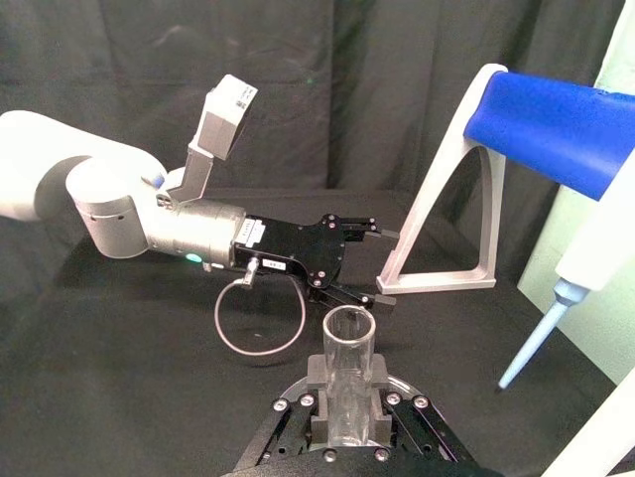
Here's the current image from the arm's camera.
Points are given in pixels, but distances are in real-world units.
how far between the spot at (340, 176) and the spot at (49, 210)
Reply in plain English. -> The spot at (49, 210) lies at a distance from the spot at (340, 176) of about 22.2 in.
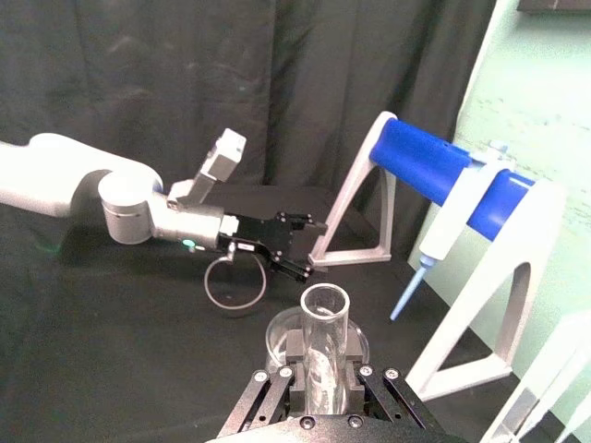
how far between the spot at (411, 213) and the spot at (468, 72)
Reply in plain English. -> The spot at (468, 72) lies at a distance from the spot at (411, 213) of about 15.7 in.
